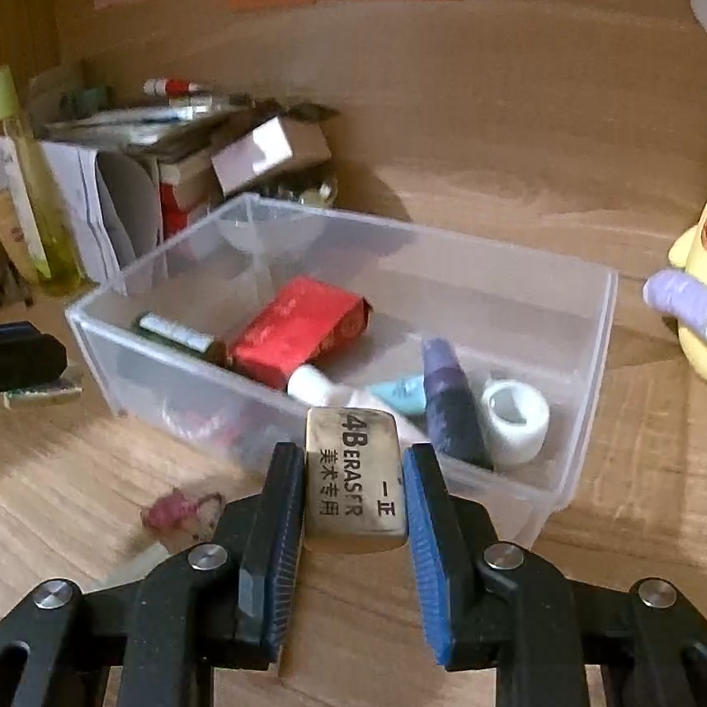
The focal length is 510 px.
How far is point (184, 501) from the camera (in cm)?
24.2
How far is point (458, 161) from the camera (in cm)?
38.8
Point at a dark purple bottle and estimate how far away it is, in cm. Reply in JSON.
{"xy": [455, 433], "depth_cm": 22.0}
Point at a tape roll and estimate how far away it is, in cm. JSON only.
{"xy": [515, 411], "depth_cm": 25.1}
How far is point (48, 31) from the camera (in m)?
0.45
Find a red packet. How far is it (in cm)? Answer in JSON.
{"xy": [313, 318], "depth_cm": 31.4}
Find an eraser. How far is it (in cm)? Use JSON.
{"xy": [355, 463], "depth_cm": 12.1}
